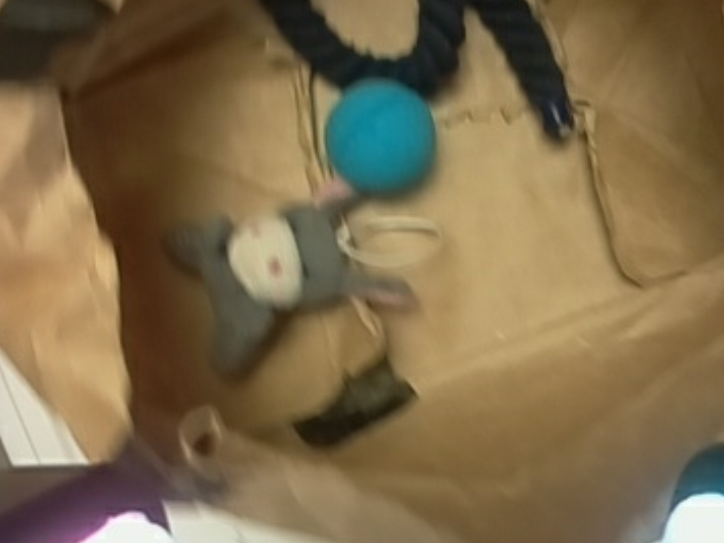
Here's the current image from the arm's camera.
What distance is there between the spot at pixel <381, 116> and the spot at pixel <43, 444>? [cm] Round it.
about 20 centimeters
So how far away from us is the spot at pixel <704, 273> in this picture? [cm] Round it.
about 26 centimeters
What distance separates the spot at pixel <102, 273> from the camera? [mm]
about 183 millimeters
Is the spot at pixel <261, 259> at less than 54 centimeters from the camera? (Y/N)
Y
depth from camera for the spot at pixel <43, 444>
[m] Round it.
about 0.29 meters
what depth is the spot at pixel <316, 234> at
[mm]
about 248 millimeters
